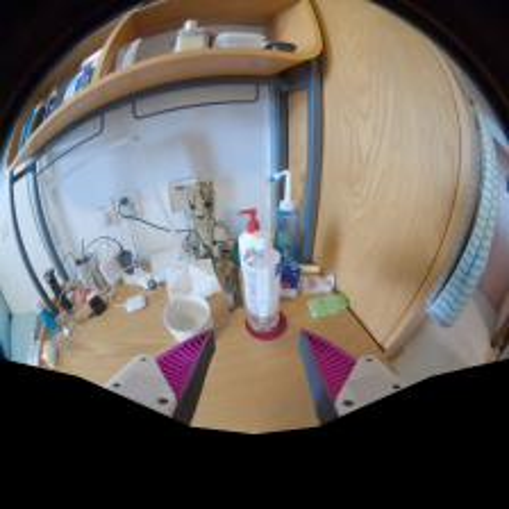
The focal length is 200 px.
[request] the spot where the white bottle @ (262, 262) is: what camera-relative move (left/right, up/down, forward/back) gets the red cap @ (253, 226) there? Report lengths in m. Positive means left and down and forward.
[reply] -0.014, 0.069, -0.136
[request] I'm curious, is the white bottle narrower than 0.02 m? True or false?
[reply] false
